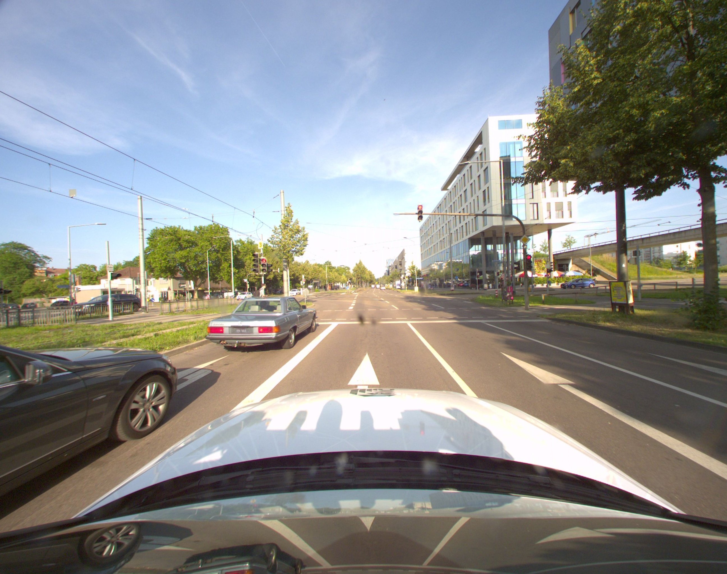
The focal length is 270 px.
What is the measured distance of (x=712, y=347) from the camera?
5.94 meters

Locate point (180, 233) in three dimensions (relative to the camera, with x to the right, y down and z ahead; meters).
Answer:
(-34.82, -9.42, 50.32)

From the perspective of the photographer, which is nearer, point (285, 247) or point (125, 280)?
point (285, 247)

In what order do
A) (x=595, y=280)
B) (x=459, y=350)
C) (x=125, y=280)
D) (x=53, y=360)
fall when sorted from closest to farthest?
1. (x=53, y=360)
2. (x=459, y=350)
3. (x=595, y=280)
4. (x=125, y=280)

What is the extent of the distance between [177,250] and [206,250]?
4.62 meters

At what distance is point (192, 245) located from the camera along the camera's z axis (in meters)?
53.8

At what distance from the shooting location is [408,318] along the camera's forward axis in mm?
12513

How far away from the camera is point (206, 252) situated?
52429 mm

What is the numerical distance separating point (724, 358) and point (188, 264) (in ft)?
201

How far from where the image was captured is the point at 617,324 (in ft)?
29.7

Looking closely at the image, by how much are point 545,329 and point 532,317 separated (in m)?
3.31

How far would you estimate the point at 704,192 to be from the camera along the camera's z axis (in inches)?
297

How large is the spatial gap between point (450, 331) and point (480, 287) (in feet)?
154

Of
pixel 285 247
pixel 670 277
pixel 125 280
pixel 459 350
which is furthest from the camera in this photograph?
pixel 125 280

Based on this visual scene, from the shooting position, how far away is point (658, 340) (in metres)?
7.02

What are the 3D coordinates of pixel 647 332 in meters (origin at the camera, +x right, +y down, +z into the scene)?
(7.81, 1.31, 7.63)

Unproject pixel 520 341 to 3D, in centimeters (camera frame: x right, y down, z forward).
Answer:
(402, 147, 722)

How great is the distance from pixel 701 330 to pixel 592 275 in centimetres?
5521

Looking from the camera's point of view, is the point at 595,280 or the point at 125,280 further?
the point at 125,280

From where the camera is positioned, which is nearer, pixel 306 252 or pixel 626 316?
pixel 626 316

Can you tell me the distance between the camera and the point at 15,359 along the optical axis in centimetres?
191

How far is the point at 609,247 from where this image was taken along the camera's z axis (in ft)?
157

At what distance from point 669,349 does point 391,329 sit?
6947mm
